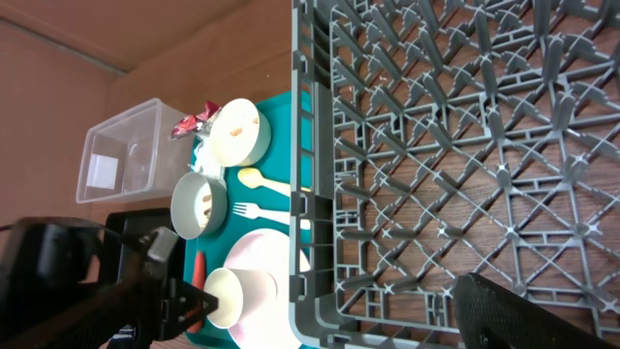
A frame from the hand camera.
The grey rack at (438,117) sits 343 millimetres from the gripper's fingertips.
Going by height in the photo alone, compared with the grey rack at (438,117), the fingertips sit lower.
